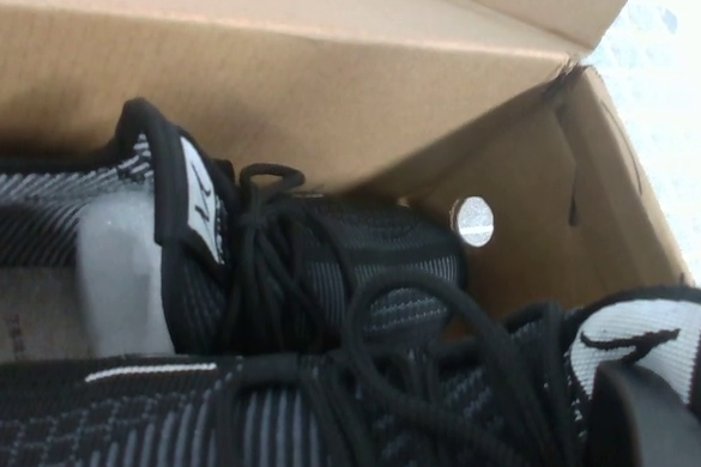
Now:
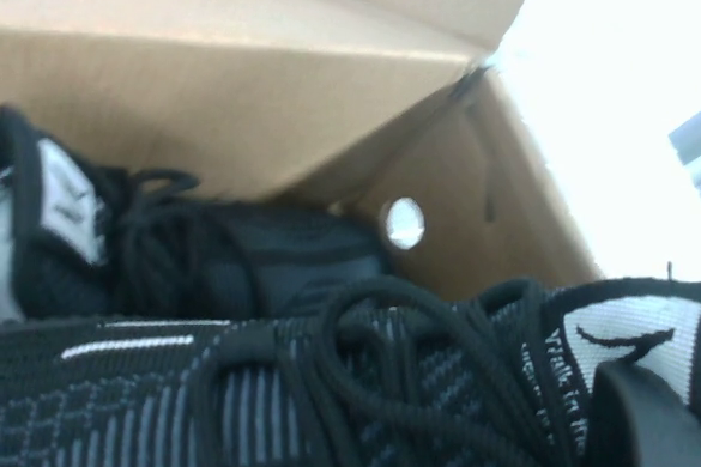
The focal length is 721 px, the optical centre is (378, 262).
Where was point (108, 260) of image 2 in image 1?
[224, 260]
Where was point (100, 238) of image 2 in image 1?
[218, 238]
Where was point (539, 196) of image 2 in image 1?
[634, 205]
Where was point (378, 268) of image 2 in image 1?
[456, 267]
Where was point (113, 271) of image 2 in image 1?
[229, 272]
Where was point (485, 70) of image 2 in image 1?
[583, 69]
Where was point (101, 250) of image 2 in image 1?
[219, 251]
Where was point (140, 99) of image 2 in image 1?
[252, 91]
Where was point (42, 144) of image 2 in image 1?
[182, 141]
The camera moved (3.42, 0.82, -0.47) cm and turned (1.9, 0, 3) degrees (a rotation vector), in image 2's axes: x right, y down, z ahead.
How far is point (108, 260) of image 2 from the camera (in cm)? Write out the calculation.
Match in image 1: (224, 260)
Lens distortion: small
With the camera's turn undone = (224, 260) rotated by (-1.9, 0, -3) degrees = (225, 292)
Shift in x = 225 - 108 = 117 px
Pixels from centre = 225 - 378 = -153 px
Depth = (focal length * move right - pixels from centre * move ahead) / shift = (721 * 3.42 - (-153) * (-0.47)) / 117 = (2465.82 - 71.91) / 117 = 2393.91 / 117 = 20.5 cm
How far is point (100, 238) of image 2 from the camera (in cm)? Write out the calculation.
Match in image 1: (218, 238)
Lens distortion: small
With the camera's turn undone = (218, 238) rotated by (-1.9, 0, -3) degrees = (218, 270)
Shift in x = 218 - 100 = 118 px
Pixels from centre = 218 - 378 = -160 px
Depth = (focal length * move right - pixels from centre * move ahead) / shift = (721 * 3.42 - (-160) * (-0.47)) / 118 = (2465.82 - 75.2) / 118 = 2390.62 / 118 = 20.3 cm
